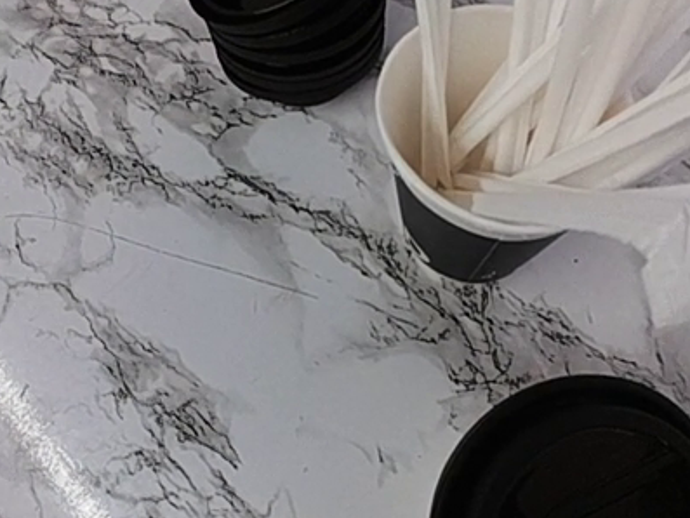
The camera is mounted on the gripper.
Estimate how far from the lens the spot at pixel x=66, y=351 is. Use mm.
The spot at pixel x=66, y=351 sits about 281mm away.
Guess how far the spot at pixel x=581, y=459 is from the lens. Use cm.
Maybe 14.1cm.
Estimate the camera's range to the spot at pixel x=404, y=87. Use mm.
200mm from the camera.
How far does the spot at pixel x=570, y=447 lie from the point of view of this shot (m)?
It's about 0.142m away.
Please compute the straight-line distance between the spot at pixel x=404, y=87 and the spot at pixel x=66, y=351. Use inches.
Looks like 8.2in.
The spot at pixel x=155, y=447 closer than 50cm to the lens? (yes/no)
Yes
